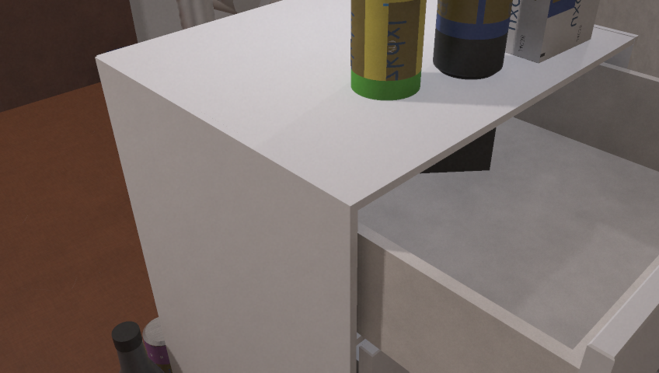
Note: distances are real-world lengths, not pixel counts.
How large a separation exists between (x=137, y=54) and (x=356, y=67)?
0.198 m

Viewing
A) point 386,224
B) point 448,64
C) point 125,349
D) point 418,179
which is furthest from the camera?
point 125,349

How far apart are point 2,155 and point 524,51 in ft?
4.388

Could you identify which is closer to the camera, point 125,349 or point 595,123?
point 595,123

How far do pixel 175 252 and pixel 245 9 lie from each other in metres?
0.630

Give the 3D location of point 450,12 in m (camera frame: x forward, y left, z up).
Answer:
(0.433, -0.085, 0.123)

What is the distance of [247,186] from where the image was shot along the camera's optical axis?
0.402 meters

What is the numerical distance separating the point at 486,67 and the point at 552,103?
173mm

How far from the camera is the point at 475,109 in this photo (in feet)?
1.366

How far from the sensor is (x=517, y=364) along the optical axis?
0.297 m

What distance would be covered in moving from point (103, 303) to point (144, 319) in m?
0.087

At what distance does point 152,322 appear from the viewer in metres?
0.817

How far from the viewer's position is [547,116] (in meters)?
0.599

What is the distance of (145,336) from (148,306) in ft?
0.786

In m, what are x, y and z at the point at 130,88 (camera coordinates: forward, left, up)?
(0.477, 0.154, 0.076)

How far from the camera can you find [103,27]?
2.339m

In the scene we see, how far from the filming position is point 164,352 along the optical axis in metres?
0.796

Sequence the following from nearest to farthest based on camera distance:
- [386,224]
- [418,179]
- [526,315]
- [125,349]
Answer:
[526,315] < [386,224] < [418,179] < [125,349]

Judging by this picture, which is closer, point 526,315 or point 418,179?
point 526,315

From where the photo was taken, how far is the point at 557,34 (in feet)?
1.569

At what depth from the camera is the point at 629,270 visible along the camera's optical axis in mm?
436

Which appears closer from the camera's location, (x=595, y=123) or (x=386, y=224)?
(x=386, y=224)

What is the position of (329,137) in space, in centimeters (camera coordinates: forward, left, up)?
(38.8, 0.0, 3.1)
